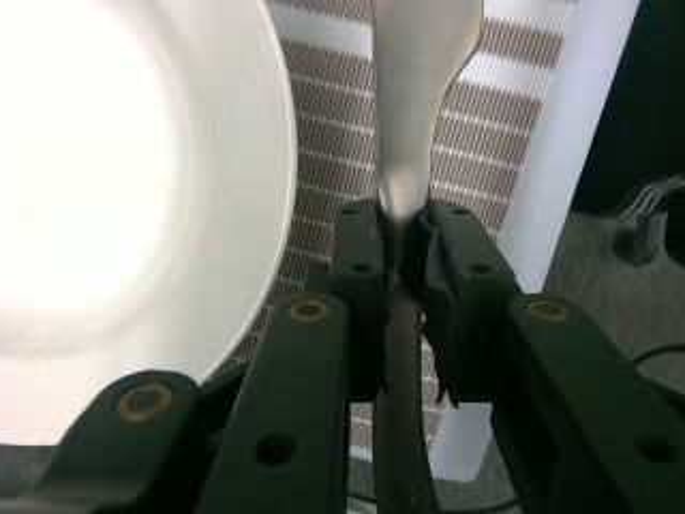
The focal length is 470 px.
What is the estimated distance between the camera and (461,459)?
209 mm

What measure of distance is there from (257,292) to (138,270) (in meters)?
0.063

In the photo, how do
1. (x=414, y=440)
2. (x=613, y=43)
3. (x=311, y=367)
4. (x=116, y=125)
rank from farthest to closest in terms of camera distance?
(x=116, y=125), (x=613, y=43), (x=414, y=440), (x=311, y=367)

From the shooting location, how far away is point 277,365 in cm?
6.4

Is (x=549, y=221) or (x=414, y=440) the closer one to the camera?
(x=414, y=440)

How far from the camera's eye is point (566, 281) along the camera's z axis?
855mm

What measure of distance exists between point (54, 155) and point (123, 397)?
0.531 ft

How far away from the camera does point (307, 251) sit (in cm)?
19.3

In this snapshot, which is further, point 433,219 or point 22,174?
point 22,174

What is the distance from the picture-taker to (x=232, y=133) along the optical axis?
161 millimetres

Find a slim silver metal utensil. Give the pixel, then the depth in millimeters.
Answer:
[416, 129], 98 millimeters

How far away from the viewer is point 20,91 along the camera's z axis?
182mm

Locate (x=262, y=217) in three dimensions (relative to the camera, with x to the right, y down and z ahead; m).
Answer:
(-0.027, -0.013, 0.160)

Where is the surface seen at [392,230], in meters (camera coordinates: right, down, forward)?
(0.012, -0.006, 0.105)

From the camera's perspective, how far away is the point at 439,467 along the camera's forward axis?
0.212 metres

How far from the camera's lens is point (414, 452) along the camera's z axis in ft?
0.282

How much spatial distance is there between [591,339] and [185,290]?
0.149 metres

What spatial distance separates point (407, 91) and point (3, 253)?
0.189m
